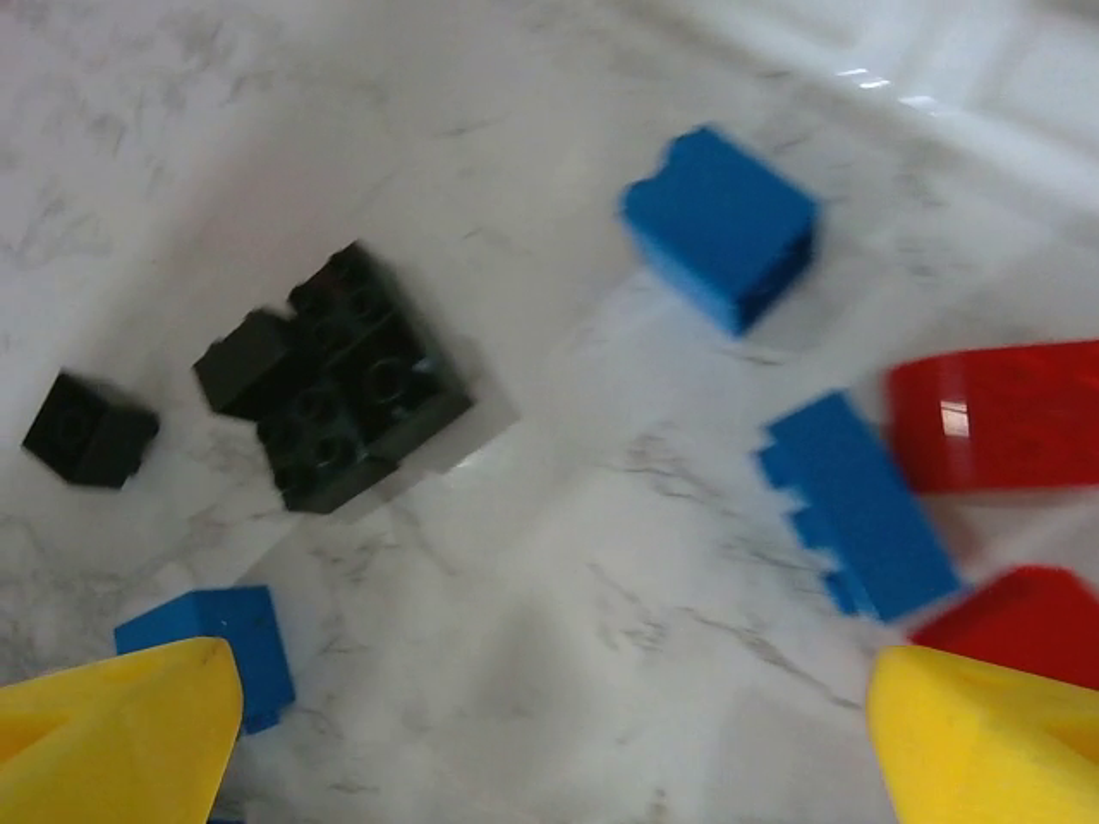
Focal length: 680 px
Estimate the width of the blue brick at [859, 507]: is it above 6 centimetres?
[1] Yes [2] No
[2]
Considering only the vertical axis of the image, is the black brick at [344, 378] down or up from the blue brick at [859, 507]?
[1] up [2] down
[1]
Horizontally in the photo, is the path from the blue brick at [859, 507] to the black brick at [344, 378] to the right or to the left?
[1] right [2] left
[2]
